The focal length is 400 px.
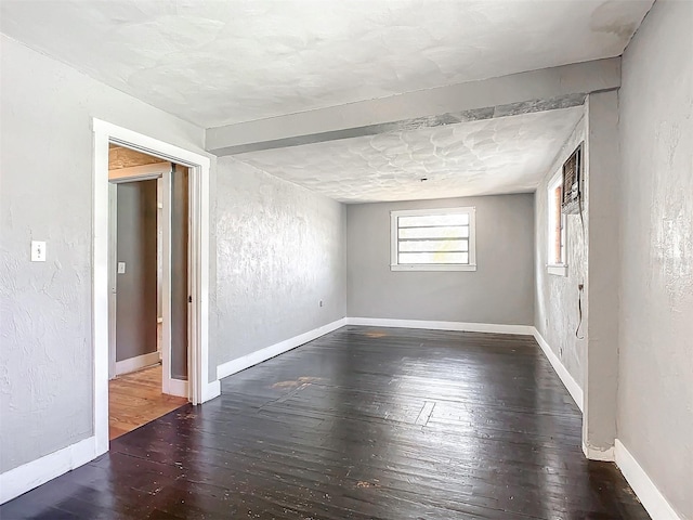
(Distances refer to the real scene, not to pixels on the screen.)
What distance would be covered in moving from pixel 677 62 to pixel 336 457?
2.59m

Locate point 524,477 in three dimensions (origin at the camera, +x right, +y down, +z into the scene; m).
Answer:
(0.99, 1.21, 2.21)

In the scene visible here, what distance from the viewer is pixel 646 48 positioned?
6.21 ft

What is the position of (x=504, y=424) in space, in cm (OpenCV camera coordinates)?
(116, 121, 292)

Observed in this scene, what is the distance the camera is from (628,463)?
7.04 feet

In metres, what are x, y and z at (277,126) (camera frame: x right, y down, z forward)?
(-0.54, -1.04, 3.10)

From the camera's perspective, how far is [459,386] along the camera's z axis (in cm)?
379

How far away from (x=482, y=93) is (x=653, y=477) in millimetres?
2237

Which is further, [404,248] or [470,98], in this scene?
[404,248]

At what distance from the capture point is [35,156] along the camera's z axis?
214cm

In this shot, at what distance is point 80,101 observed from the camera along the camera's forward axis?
7.84 ft

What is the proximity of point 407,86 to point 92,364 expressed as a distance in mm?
2657

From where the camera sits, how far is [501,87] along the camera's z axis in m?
2.46

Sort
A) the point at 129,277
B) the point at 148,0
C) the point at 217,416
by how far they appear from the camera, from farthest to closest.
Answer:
the point at 129,277
the point at 217,416
the point at 148,0

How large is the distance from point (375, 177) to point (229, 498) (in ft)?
13.0

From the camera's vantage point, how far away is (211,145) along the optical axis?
337 cm

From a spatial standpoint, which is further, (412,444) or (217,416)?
(217,416)

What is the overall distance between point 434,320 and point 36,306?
5.78 metres

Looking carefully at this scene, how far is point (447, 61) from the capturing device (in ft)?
7.45

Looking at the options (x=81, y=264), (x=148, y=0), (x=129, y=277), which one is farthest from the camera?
(x=129, y=277)

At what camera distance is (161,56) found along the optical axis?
7.25 ft

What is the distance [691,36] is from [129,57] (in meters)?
2.63

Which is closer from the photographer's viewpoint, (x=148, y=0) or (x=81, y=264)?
(x=148, y=0)
